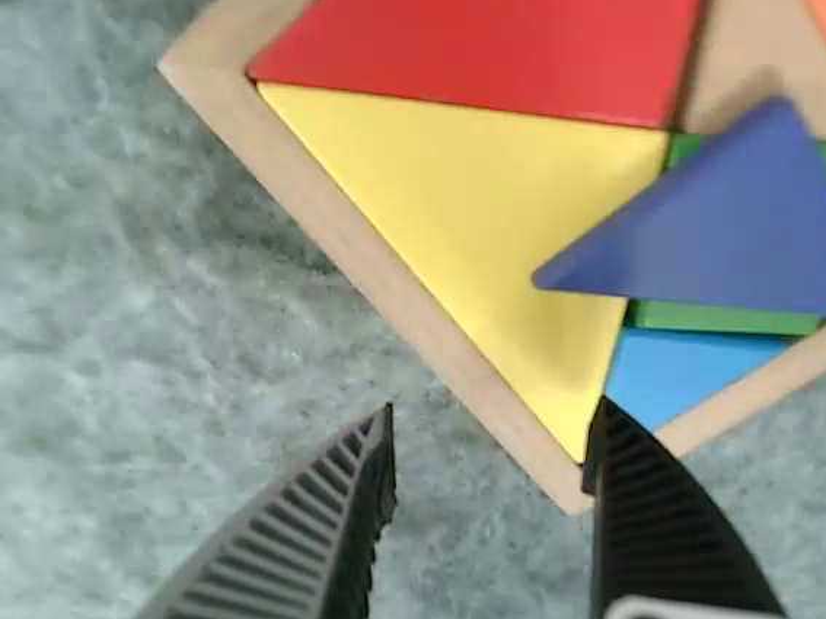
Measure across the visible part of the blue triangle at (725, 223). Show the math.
Physical size ≈ 2.9 cm
Endpoints: (717, 304), (735, 124)
Apparent size = √((735 - 717)² + (304 - 124)²) = 181 px
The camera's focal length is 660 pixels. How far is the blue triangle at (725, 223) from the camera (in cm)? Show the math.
Depth = focal length × physical size / apparent size = 660 × 2.9 / 181 = 10.6 cm
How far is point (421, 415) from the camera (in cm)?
13.5
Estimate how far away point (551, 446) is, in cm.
13.2
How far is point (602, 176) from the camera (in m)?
0.106
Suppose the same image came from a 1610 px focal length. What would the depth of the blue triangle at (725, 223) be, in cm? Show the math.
Depth = focal length × physical size / apparent size = 1610 × 2.9 / 181 = 25.8 cm
